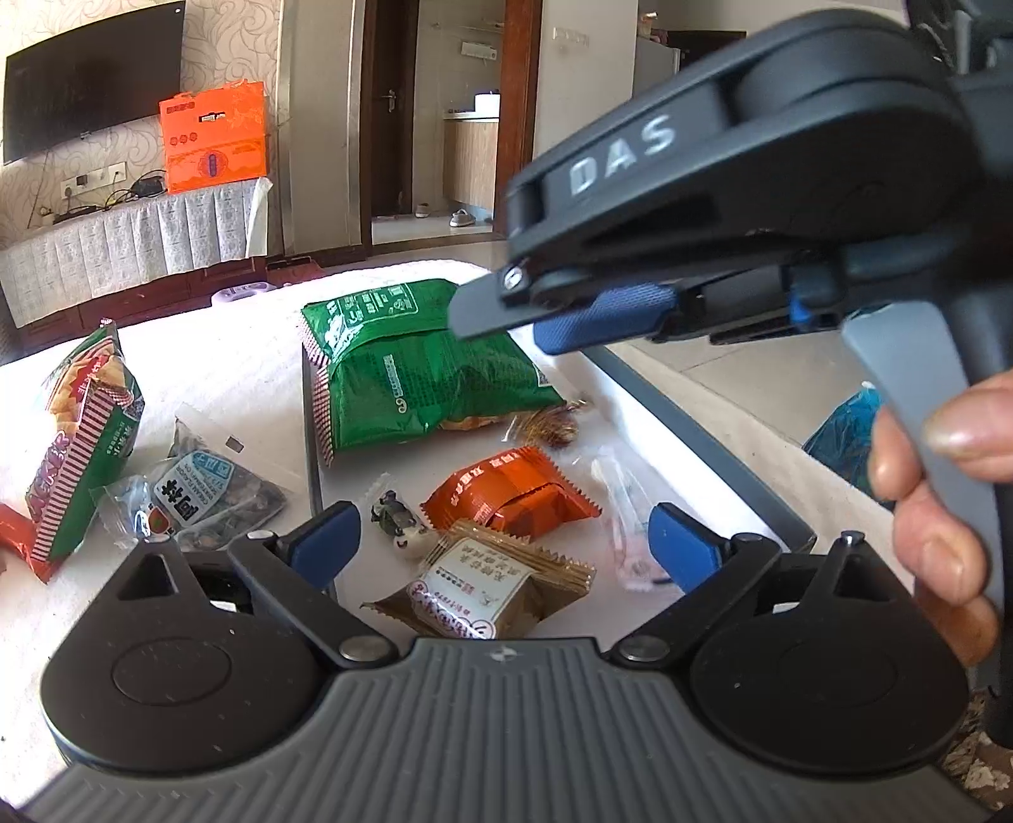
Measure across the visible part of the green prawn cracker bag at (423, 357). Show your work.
Actual span ~ 10.6 cm
Endpoints: (315, 384), (510, 336)
Span in pixels = sqrt((510 - 315)**2 + (384 - 336)**2) = 201 px
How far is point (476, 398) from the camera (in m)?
0.234
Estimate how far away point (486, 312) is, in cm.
13.8
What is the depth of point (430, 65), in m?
2.923
